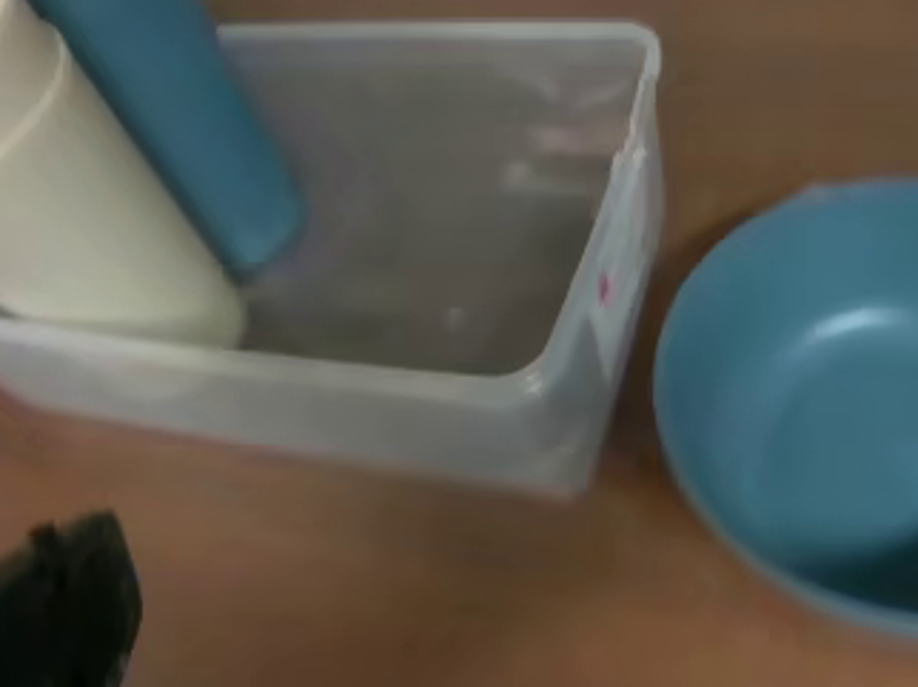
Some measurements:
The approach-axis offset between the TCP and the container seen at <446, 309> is 32 cm.
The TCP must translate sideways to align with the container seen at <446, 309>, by 7 cm left.
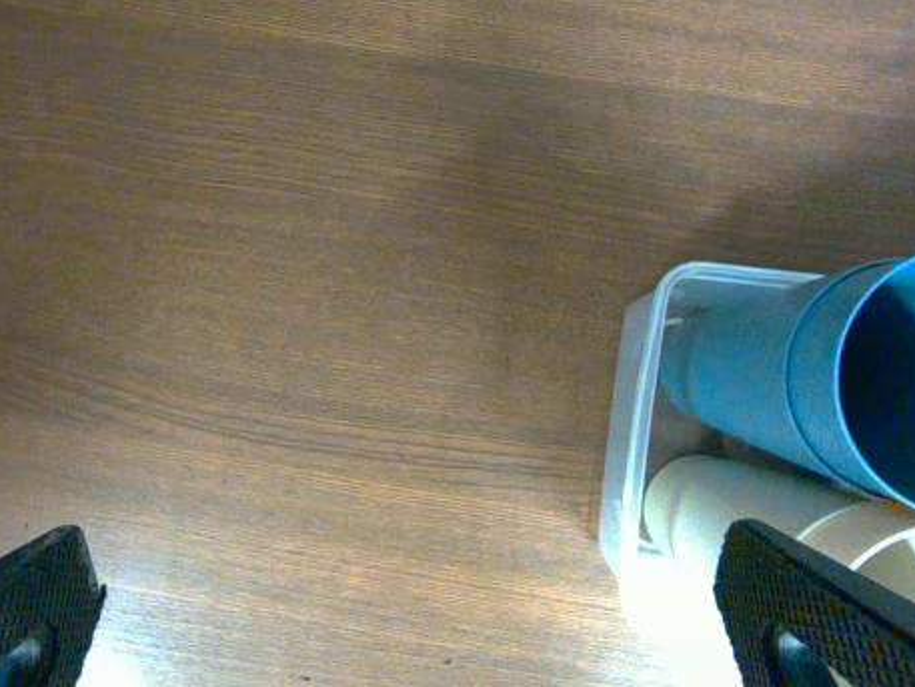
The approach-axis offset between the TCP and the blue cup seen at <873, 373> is 19 cm.
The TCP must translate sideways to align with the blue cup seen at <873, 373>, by 21 cm right.
